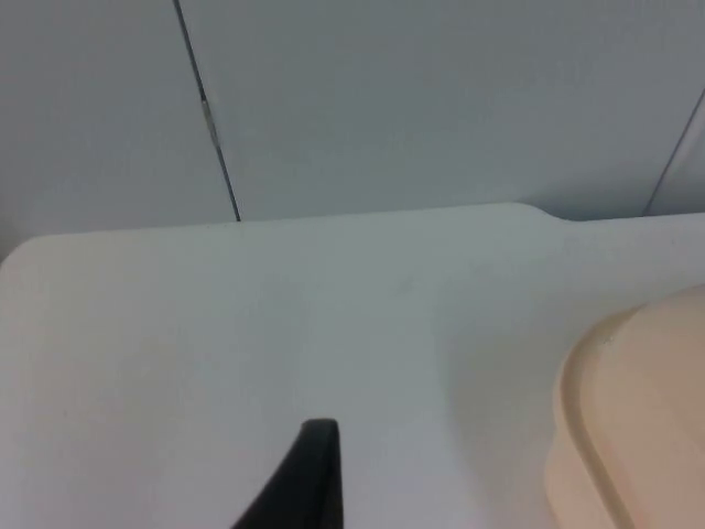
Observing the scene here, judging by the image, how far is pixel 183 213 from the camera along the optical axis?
2.035ft

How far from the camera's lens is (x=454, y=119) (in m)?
0.551

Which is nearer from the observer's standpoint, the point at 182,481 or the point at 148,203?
the point at 182,481

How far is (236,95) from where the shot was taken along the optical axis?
51.2 centimetres

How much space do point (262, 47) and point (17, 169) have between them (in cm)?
23.9

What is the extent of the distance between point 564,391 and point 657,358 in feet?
0.221

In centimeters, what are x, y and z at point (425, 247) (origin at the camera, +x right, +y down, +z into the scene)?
(6.3, -2.7, 61.6)

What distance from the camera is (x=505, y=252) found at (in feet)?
2.001

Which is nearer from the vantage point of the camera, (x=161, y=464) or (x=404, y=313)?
(x=161, y=464)

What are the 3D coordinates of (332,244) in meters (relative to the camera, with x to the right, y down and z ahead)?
(-0.023, -0.030, 0.621)

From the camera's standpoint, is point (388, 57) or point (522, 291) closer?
point (388, 57)

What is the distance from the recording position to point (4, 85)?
48.9cm

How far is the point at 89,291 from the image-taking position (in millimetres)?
599

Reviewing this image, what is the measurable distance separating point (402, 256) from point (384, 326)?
0.076 m

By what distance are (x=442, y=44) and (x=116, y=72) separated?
23.4 cm

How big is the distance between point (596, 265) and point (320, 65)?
0.297m

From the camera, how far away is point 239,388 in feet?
1.770

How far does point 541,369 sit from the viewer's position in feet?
1.777

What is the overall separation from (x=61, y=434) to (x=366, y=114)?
343 millimetres

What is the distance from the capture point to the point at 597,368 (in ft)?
1.218

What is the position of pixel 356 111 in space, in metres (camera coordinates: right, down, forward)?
(-0.001, -0.131, 0.536)
